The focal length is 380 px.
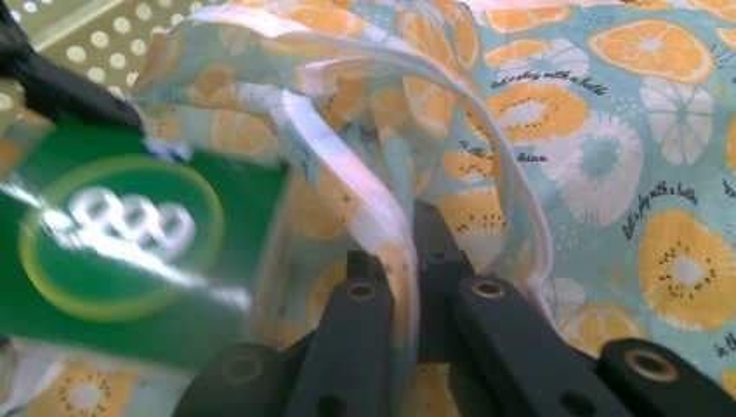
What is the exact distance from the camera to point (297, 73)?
4.13 inches

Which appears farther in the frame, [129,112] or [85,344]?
[129,112]

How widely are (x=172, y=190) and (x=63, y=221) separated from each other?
0.026 meters

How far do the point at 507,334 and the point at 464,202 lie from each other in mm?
97

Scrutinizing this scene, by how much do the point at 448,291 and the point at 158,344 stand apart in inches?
2.48

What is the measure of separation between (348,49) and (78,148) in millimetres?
79

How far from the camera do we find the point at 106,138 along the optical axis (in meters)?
0.106

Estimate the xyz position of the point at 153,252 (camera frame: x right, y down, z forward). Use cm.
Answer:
(-5.3, 1.1, 9.4)

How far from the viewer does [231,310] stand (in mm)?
86

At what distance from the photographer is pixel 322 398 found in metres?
0.048

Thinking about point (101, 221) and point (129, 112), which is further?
point (129, 112)

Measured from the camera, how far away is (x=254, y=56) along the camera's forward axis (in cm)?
10.8

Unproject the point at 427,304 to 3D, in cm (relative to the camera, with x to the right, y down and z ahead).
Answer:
(1.3, 2.0, 7.8)

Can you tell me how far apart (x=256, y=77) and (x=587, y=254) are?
134 mm

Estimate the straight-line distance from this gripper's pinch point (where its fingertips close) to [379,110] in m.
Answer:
0.039

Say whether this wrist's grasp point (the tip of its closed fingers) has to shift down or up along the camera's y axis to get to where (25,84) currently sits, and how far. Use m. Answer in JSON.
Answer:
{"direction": "up", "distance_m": 0.043}

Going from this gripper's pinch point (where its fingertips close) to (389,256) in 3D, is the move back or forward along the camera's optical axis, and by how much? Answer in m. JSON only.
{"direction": "back", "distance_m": 0.031}

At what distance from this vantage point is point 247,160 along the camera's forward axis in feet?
0.367

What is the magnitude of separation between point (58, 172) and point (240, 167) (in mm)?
46

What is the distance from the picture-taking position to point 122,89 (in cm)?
23.7

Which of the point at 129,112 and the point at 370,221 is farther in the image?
the point at 129,112

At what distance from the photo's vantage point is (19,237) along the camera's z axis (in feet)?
0.339

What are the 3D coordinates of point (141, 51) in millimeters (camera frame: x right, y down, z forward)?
(-140, -97, 232)

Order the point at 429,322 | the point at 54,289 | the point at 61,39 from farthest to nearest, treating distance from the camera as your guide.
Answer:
the point at 61,39 > the point at 54,289 > the point at 429,322

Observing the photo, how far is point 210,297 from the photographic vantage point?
8.6 cm

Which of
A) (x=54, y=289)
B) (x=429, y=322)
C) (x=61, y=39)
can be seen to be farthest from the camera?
(x=61, y=39)

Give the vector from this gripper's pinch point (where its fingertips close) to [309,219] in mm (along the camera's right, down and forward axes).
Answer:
(-40, 0, 94)
